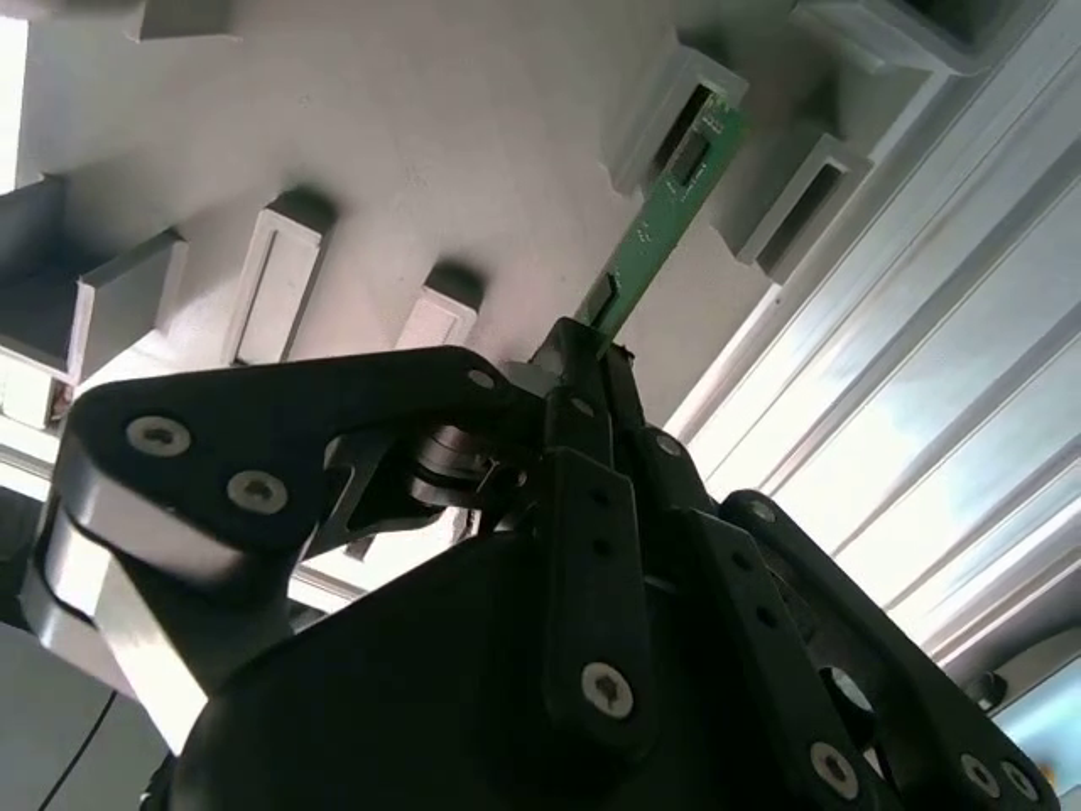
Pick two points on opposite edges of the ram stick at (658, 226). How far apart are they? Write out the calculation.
True span ≈ 6.0 cm
Edges: (602, 335), (728, 95)
Span in pixels = √((728 − 602)² + (335 − 95)²) = 271 px
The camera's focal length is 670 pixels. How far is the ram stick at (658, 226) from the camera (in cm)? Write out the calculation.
Distance = focal length × true span ÷ span in pixels = 670 × 6.0 ÷ 271 = 14.8 cm
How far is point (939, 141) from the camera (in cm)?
17.9
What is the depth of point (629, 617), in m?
0.076
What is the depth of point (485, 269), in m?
0.198
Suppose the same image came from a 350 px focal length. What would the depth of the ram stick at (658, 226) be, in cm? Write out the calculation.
Distance = focal length × true span ÷ span in pixels = 350 × 6.0 ÷ 271 = 7.7 cm
